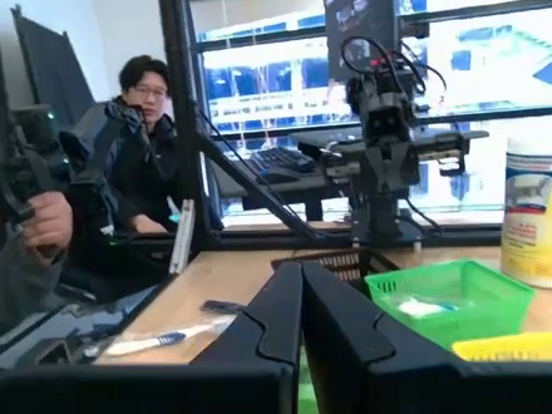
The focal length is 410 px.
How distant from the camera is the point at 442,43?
3348mm

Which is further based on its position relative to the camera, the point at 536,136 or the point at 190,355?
the point at 536,136

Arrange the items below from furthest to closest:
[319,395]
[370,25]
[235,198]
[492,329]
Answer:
1. [370,25]
2. [235,198]
3. [492,329]
4. [319,395]

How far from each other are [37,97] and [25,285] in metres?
2.157

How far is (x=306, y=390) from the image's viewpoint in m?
0.371

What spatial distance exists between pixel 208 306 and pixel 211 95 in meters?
3.302

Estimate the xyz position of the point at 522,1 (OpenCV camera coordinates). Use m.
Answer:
(1.910, -1.592, 3.181)

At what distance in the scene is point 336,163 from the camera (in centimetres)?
57.6

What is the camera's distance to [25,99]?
240.4 centimetres

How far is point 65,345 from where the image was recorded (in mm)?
427

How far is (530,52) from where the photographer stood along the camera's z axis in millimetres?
3258

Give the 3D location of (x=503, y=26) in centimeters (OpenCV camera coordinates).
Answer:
(180.1, -142.6, 324.7)

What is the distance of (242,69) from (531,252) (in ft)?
10.892

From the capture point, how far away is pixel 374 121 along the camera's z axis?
21.45 inches

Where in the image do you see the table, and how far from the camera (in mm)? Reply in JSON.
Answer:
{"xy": [158, 319], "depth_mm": 564}

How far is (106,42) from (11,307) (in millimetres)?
3036

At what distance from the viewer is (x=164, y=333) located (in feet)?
1.720

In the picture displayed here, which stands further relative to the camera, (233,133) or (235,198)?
(233,133)
